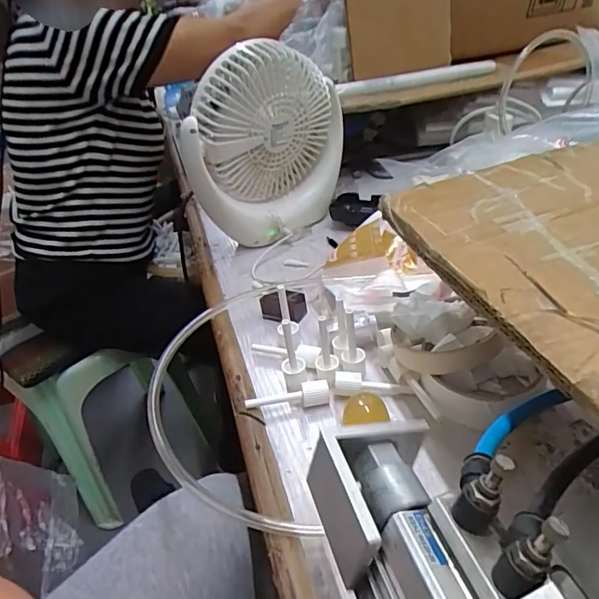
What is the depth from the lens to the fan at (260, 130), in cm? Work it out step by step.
Opposite edges: (260, 38), (260, 247)
Physical span parallel to the image plane ≈ 24.3 cm
Span in pixels = 247 - 38 = 209 px
Focal length ≈ 490 px
Depth = focal length * physical span / span in pixels = 490 * 24.3 / 209 = 57.0 cm
